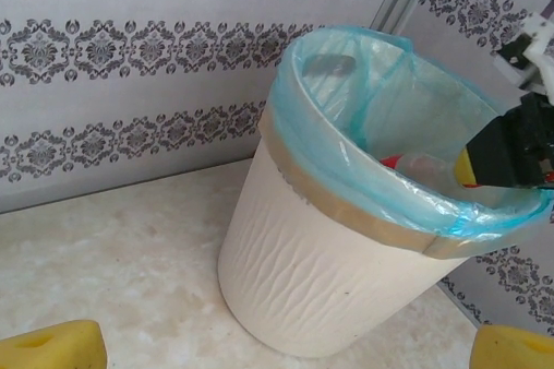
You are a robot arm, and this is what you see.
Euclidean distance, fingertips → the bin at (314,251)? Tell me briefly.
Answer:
Measured from the fingertips, the bin at (314,251) is 11.1 in away.
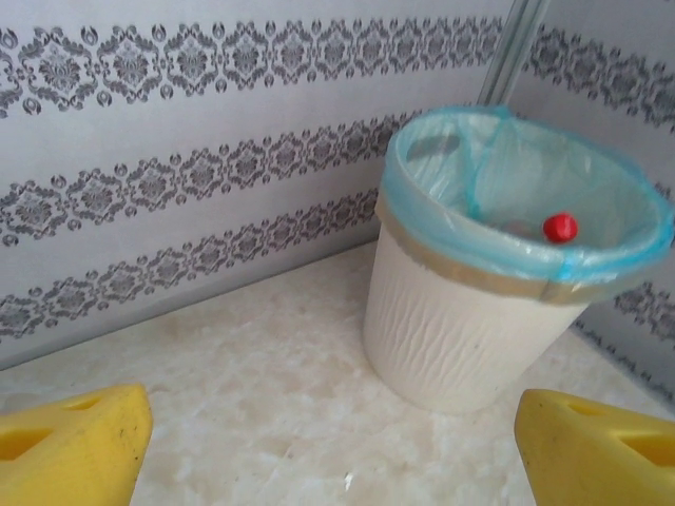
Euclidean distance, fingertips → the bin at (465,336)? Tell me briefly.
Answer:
Measured from the fingertips, the bin at (465,336) is 13.9 in away.
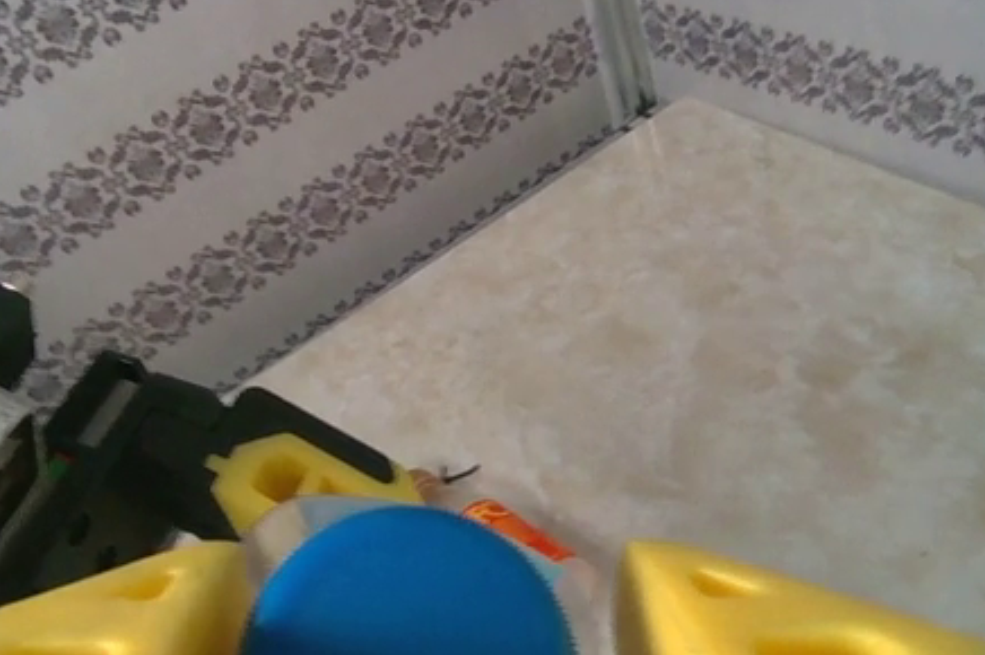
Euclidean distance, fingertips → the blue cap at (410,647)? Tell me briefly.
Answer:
Measured from the fingertips, the blue cap at (410,647) is 0.6 in away.
